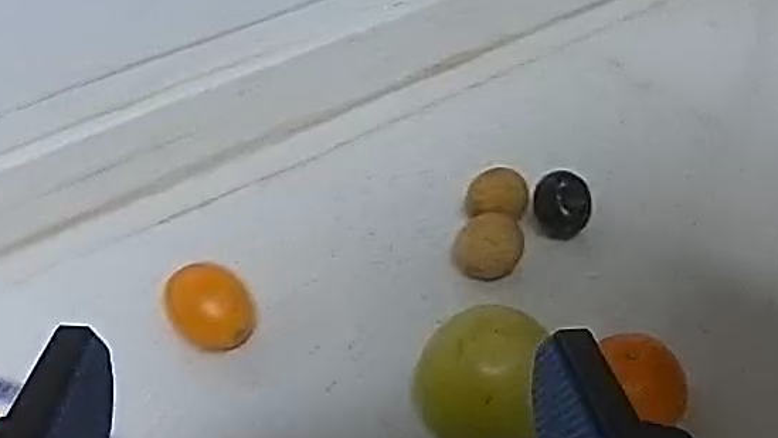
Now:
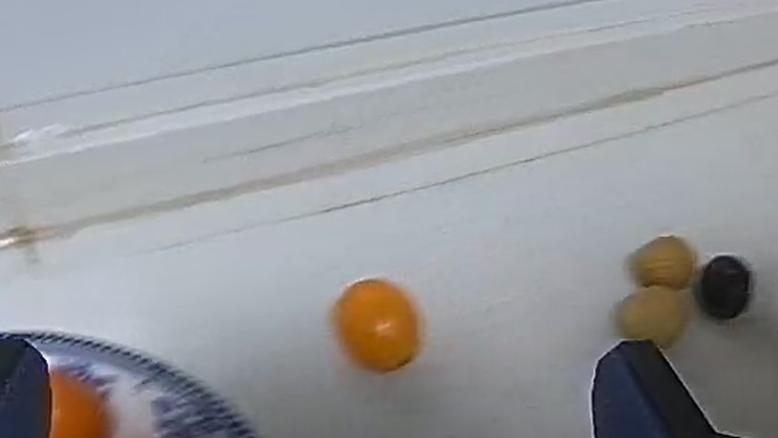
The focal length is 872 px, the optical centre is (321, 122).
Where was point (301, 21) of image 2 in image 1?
[98, 46]
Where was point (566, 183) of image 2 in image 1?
[393, 150]
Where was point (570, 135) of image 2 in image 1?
[394, 108]
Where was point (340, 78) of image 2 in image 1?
[150, 95]
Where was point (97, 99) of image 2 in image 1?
out of view
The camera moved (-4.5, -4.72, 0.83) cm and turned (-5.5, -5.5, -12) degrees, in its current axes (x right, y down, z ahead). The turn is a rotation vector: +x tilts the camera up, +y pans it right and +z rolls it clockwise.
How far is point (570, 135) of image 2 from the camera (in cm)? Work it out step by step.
Same point in image 1: (394, 108)
Lens distortion: small
Without the rotation = (394, 108) rotated by (5.5, 5.5, 12) degrees = (489, 48)
Parallax in y = 48 - 135 = -87 px
Pixels from centre = 48 - 122 = -74 px
Depth = (focal length * move down - pixels from centre * move ahead) / parallax = (872 * (-4.72) - (-74) * 0.83) / (-87) = (-4115.84 - (-61.42)) / (-87) = -4054.42 / (-87) = 46.6 cm
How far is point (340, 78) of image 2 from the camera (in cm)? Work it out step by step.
Same point in image 1: (150, 95)
Lens distortion: small
Without the rotation = (150, 95) rotated by (5.5, 5.5, 12) degrees = (252, -14)
Parallax in y = -14 - 78 = -92 px
Pixels from centre = -14 - 122 = -136 px
Depth = (focal length * move down - pixels from centre * move ahead) / parallax = (872 * (-4.72) - (-136) * 0.83) / (-92) = (-4115.84 - (-112.88)) / (-92) = -4002.96 / (-92) = 43.5 cm
